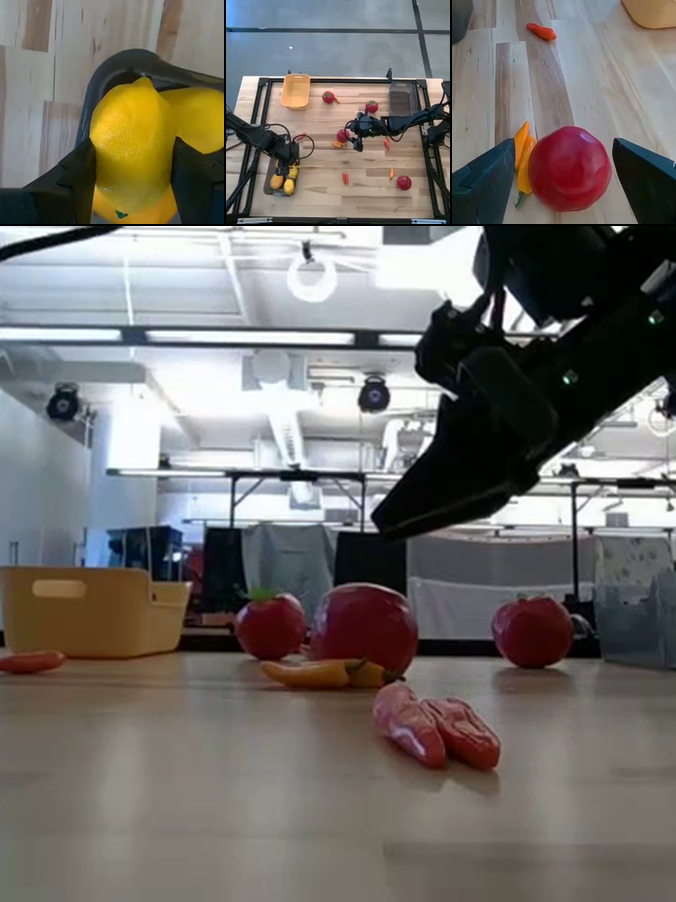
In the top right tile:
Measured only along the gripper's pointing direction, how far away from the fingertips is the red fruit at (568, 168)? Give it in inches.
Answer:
0.9 inches
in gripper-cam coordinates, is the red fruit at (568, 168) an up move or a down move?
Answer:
Down
